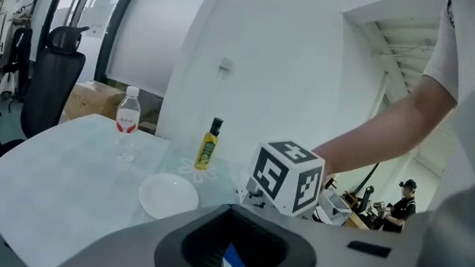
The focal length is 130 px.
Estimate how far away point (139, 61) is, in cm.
113.7
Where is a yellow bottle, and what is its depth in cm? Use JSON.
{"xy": [206, 149], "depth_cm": 46.9}
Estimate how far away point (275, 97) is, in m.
1.101
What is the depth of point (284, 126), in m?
1.216
